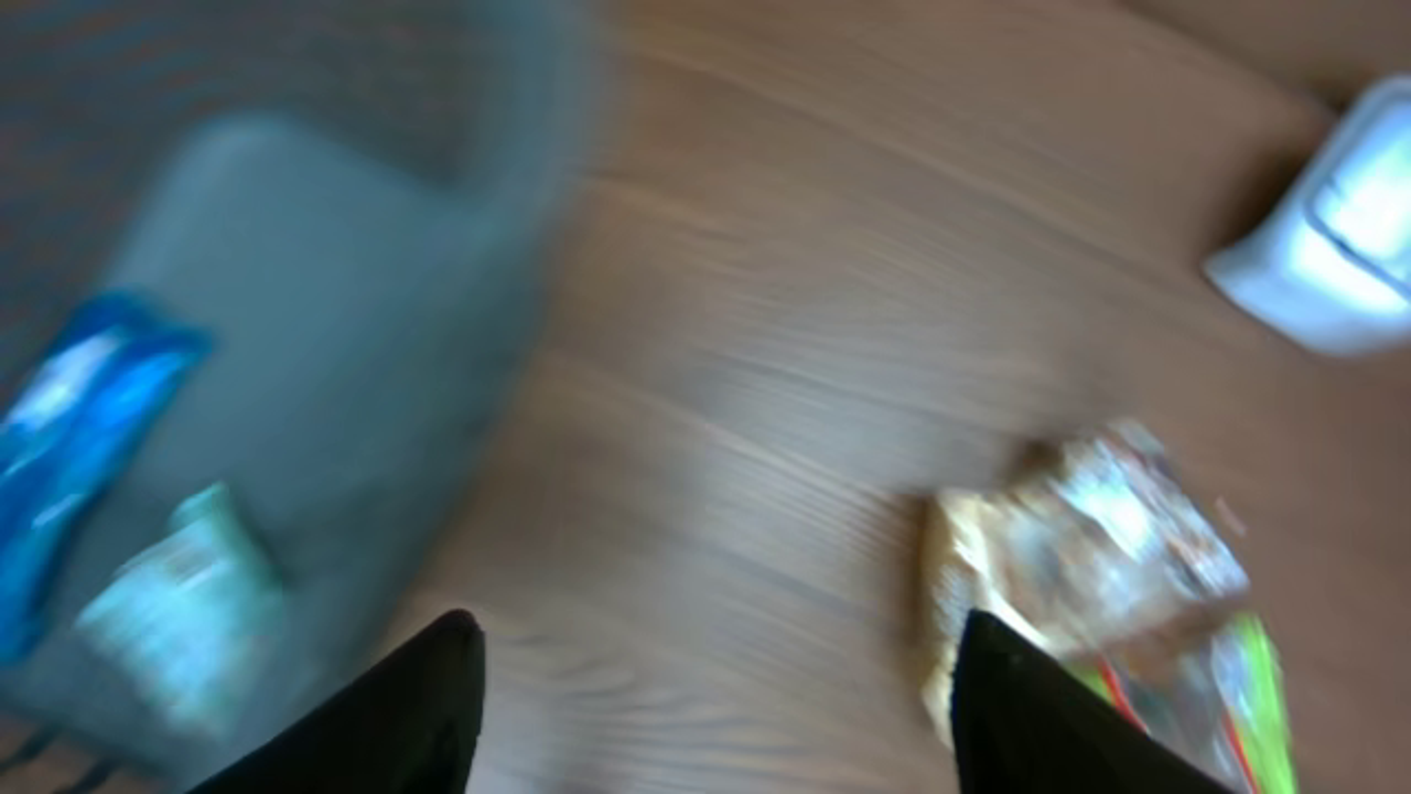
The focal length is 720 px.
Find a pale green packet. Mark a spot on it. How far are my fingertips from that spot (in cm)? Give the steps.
Where the fingertips would meet: at (702, 653), depth ~ 9.5 cm
Pale green packet: at (184, 620), depth ~ 40.3 cm
Forward = object depth - fingertip depth = 40.3 - 9.5 = 30.8 cm
Right of the fingertips ~ -29.9 cm
Down from the fingertips ~ 9.2 cm
Total distance = sqrt(forward**2 + right**2 + down**2) = sqrt(30.8**2 + (-29.9)**2 + 9.2**2) = 43.9 cm
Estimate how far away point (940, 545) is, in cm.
44.7
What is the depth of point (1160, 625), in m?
0.471
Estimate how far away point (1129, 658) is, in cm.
46.8
